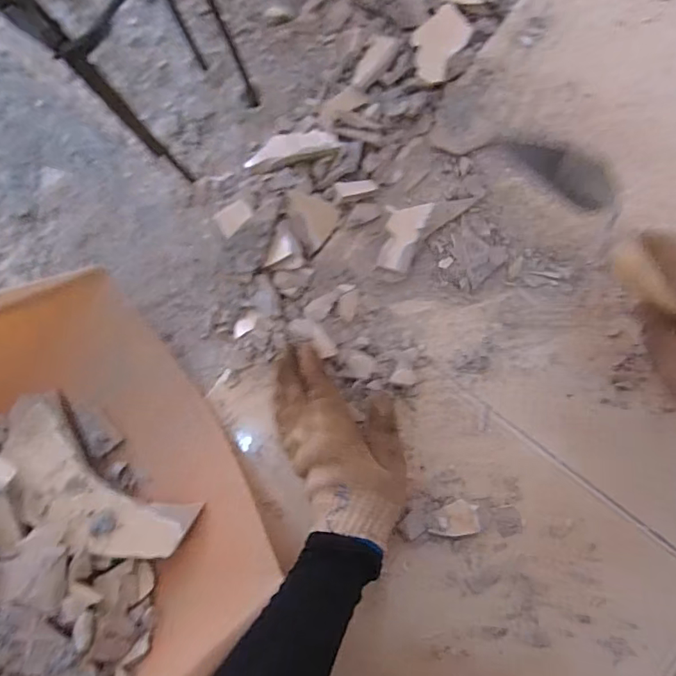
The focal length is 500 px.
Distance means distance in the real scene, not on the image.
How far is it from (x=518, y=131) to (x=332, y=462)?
38.0cm

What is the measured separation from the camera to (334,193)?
509mm

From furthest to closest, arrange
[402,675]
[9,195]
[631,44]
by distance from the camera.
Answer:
[9,195] > [631,44] > [402,675]

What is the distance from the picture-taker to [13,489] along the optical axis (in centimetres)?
45.8

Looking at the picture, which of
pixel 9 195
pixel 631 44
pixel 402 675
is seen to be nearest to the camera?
pixel 402 675

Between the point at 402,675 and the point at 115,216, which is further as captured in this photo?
the point at 115,216

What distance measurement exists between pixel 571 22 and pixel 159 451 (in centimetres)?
61.2

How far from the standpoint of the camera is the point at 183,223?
1.779 feet

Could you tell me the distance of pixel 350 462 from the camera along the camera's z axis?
41.3 centimetres

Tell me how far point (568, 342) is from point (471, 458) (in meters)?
0.146

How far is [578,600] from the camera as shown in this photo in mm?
450

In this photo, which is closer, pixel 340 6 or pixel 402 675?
pixel 402 675

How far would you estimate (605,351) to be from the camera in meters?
0.472

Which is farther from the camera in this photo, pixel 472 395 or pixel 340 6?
pixel 340 6

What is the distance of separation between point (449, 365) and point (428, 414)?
53 mm

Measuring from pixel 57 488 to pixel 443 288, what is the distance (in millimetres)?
417

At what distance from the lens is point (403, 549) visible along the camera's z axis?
0.474 m

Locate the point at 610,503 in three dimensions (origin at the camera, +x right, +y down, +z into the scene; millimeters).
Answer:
(253, 154, 455)

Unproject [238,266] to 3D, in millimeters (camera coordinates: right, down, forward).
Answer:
(-101, -73, 505)

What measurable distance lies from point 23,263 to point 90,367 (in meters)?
0.149

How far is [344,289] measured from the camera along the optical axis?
0.490 m

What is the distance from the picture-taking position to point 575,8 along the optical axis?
520mm

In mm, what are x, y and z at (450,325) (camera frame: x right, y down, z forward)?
(111, -12, 492)
